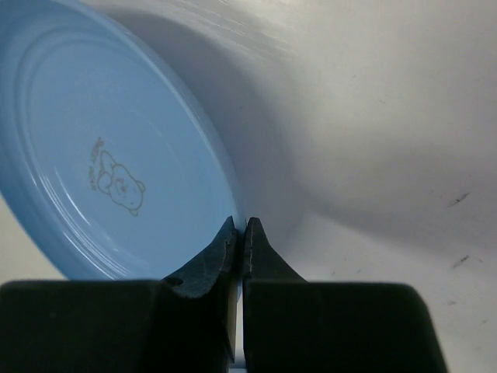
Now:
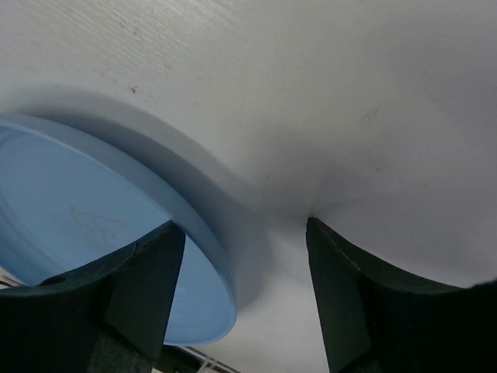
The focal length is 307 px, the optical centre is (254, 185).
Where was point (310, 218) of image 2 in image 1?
moved
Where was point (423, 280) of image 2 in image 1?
on the gripper
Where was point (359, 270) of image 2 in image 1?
on the gripper
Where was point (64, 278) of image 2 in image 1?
on the gripper
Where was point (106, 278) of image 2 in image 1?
on the gripper
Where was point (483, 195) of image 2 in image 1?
out of view
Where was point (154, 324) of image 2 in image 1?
on the gripper
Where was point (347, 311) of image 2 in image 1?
on the gripper
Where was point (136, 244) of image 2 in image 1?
on the gripper
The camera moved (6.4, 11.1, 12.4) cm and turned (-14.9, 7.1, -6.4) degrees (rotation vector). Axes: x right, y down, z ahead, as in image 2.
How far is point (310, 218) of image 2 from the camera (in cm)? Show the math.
In image 1: it moved, so can't triangulate
Estimated depth ~ 14.1 cm
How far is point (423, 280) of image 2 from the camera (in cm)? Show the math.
In image 1: it moves with the camera, so can't triangulate
Estimated depth ~ 7.6 cm
